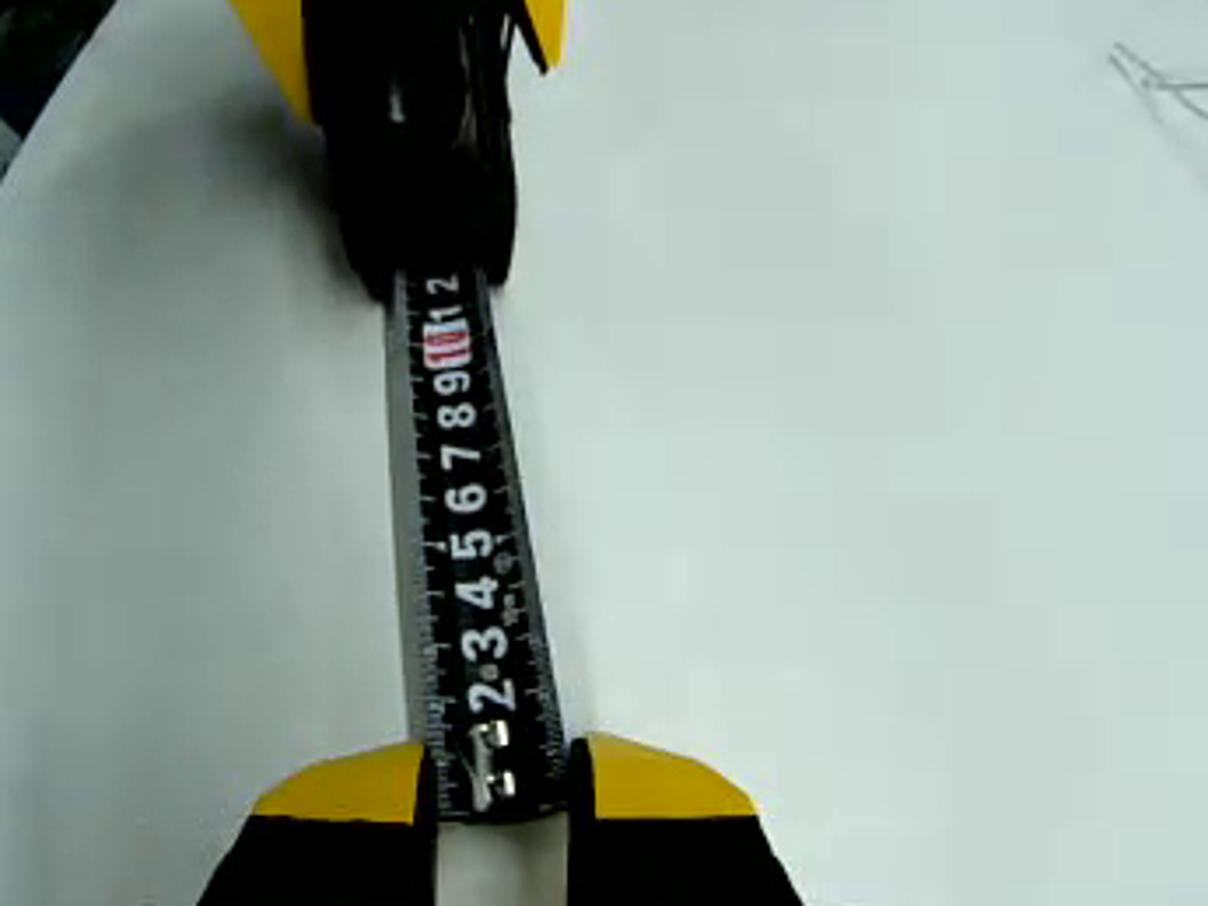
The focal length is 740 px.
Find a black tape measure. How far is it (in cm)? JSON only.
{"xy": [491, 729], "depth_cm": 11.3}
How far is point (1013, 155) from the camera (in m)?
0.211
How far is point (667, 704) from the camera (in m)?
0.125
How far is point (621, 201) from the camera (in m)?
0.203
